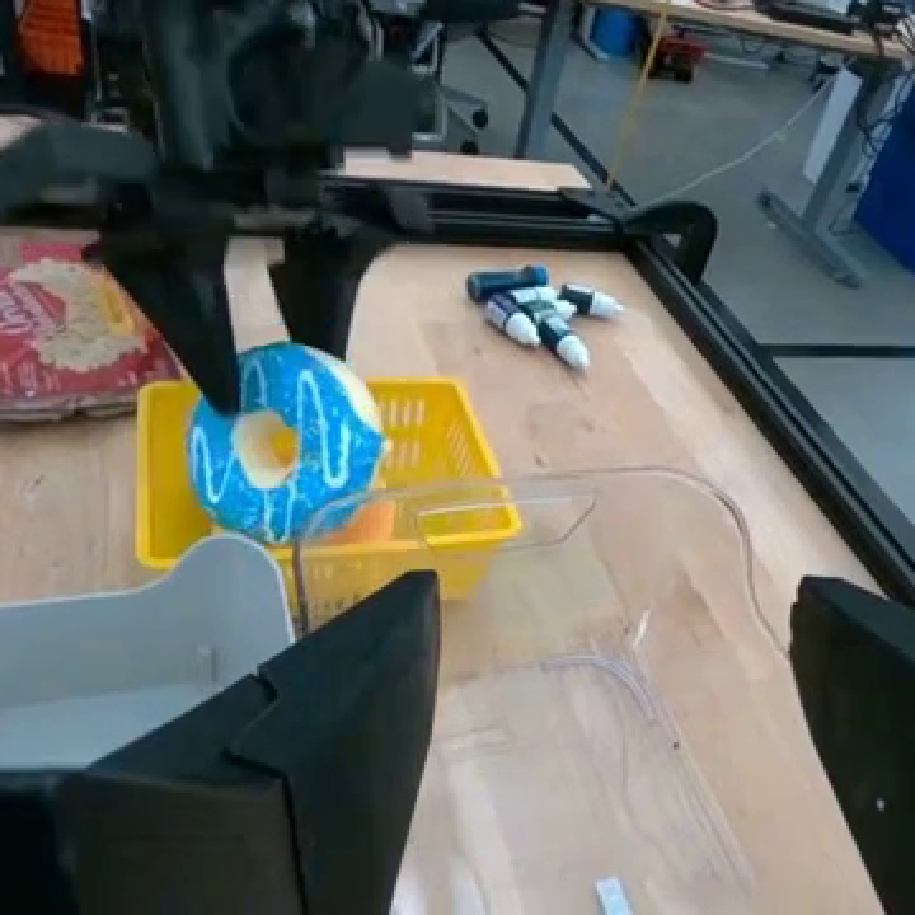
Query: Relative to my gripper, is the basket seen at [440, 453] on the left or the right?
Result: Should be left.
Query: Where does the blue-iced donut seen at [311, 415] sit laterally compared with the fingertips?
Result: Approximately 97 mm to the left.
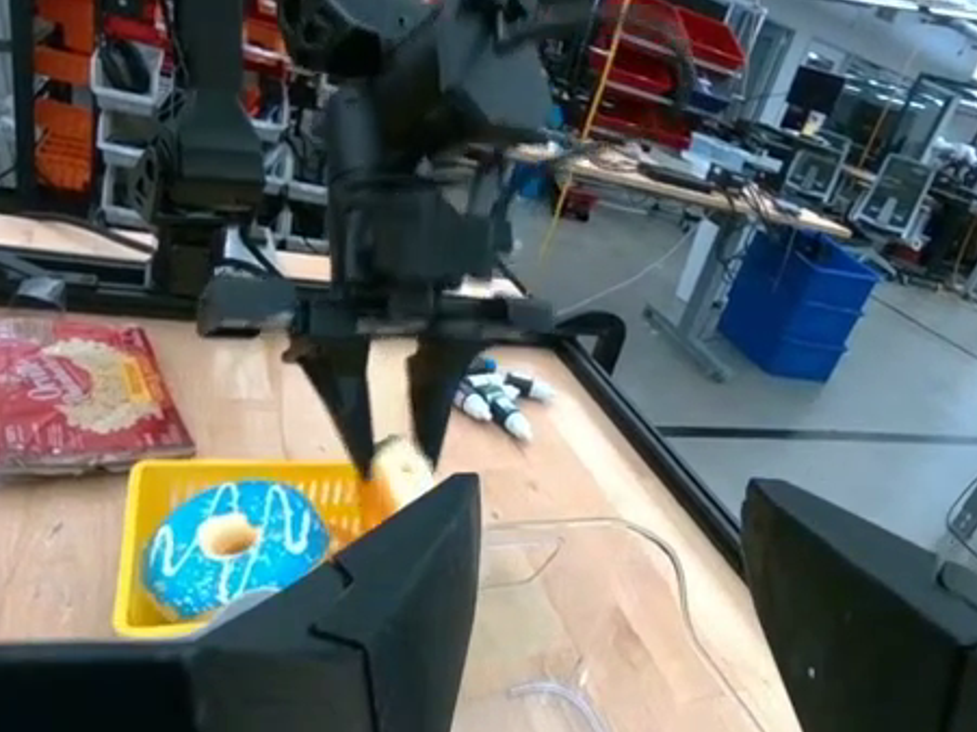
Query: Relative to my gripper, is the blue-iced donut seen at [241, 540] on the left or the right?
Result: Should be left.
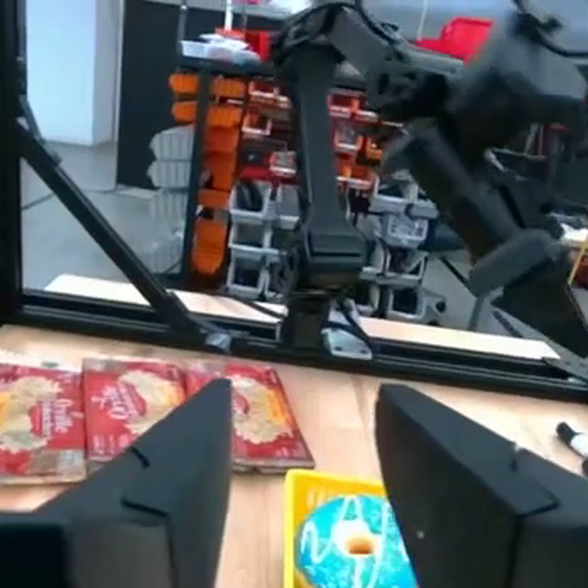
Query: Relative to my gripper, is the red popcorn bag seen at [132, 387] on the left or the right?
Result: Should be left.
